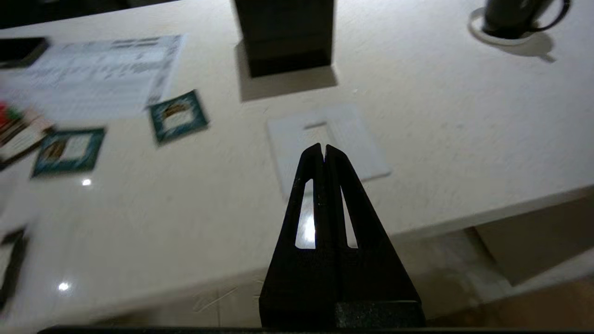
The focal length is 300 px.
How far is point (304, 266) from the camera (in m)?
0.078
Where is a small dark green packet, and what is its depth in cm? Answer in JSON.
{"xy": [178, 117], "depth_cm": 40.8}
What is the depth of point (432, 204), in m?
0.321
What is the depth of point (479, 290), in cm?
104.2
